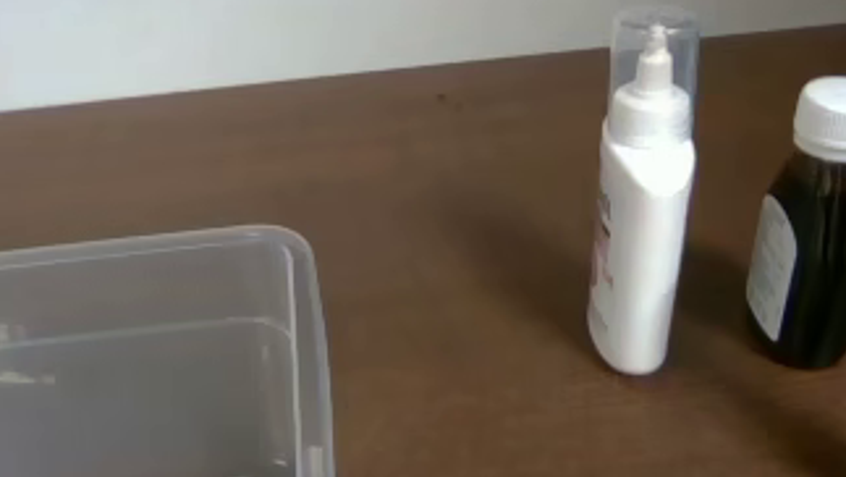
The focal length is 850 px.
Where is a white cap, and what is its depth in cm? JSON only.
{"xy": [842, 124], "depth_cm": 29.3}
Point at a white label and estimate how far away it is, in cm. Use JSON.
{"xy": [776, 245], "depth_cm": 32.4}
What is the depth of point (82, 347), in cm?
28.2
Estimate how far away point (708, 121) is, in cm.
52.4
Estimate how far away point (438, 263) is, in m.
0.41
